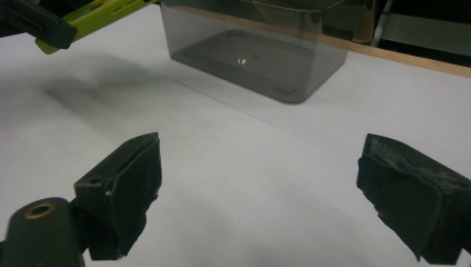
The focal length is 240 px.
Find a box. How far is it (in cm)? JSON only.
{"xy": [253, 41], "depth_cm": 25.6}
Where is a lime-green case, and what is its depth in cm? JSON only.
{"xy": [103, 11], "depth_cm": 20.9}
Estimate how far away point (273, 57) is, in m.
0.25
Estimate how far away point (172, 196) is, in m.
0.19
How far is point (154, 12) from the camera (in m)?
0.56
